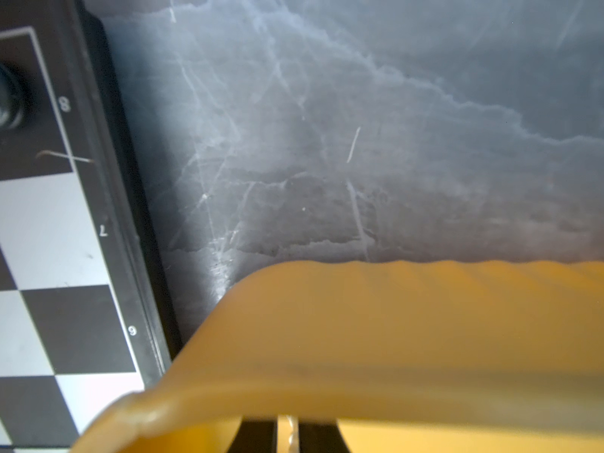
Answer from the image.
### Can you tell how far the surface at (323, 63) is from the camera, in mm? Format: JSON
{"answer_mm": 81}

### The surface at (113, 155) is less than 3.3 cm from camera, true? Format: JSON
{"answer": false}

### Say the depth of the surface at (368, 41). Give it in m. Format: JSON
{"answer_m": 0.079}

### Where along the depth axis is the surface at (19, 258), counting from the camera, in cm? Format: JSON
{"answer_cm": 8.2}

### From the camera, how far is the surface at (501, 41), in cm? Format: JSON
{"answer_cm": 7.9}

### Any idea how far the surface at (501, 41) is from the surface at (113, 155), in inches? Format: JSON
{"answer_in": 4.7}

